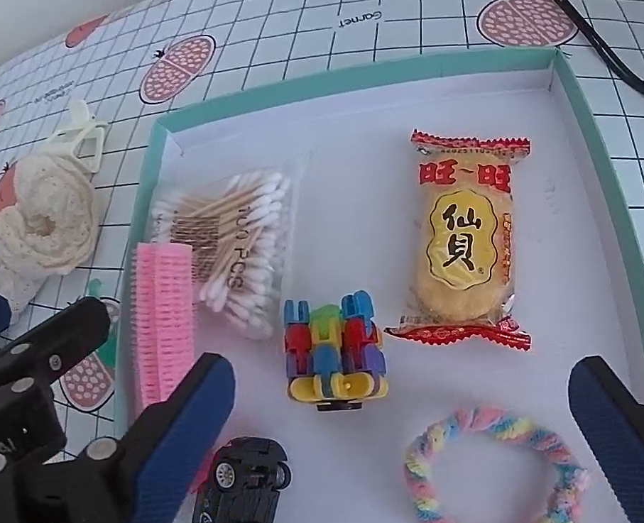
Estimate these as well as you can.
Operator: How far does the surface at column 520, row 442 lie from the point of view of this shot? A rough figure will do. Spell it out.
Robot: one hundred forty-nine millimetres
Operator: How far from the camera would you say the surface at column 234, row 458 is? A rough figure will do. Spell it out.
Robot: one hundred fifty-six millimetres
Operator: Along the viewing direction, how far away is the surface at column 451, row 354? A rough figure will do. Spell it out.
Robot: one hundred seventy-three millimetres
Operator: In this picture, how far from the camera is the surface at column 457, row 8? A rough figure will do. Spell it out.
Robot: two hundred forty-six millimetres
